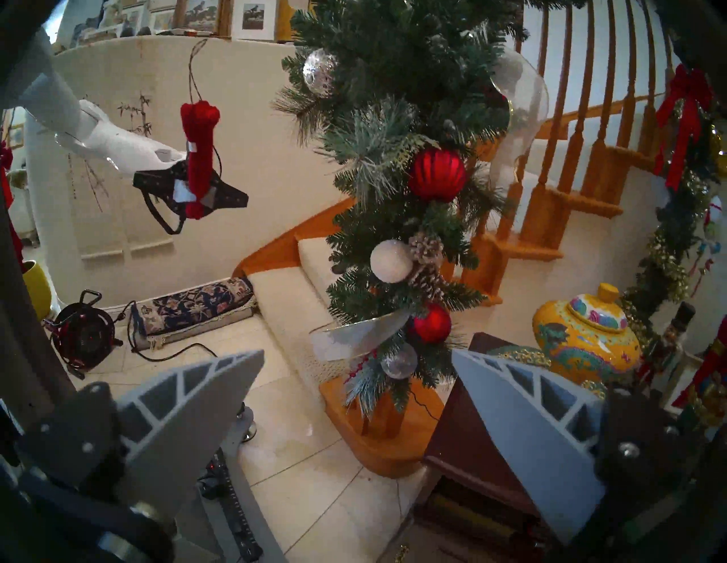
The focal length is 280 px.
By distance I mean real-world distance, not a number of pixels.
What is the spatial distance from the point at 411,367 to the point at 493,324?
0.616 metres

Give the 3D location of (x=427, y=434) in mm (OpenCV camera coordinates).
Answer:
(233, 525, 886)

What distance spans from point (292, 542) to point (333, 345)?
0.700 meters

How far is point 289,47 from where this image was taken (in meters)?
1.365

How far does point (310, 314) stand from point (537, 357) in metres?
1.147

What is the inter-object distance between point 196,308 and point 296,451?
971mm

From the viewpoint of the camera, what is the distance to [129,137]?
441 millimetres

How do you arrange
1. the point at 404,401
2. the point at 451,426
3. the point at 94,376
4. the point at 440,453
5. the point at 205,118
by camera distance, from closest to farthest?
the point at 205,118, the point at 440,453, the point at 451,426, the point at 404,401, the point at 94,376

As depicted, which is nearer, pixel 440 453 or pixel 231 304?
pixel 440 453

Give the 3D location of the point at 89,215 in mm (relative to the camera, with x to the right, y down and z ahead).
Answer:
(-1353, -317, 1151)

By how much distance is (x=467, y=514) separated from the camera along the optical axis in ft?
1.201

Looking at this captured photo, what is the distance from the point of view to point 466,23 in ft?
0.914

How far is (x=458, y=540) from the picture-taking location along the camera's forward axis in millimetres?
364

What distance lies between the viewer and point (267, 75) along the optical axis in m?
1.375

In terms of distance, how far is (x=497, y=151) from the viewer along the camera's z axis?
33.1 centimetres

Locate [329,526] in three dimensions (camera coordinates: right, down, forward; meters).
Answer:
(-0.089, 0.767, 0.744)

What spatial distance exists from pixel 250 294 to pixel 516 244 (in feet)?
4.709

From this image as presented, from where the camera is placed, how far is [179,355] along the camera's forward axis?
132.7cm

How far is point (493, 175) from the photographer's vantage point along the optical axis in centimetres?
35.4

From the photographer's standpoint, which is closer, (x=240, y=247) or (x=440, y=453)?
(x=440, y=453)

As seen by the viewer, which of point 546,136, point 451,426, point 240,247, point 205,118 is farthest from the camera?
point 240,247

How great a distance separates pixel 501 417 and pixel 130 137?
2.217 ft
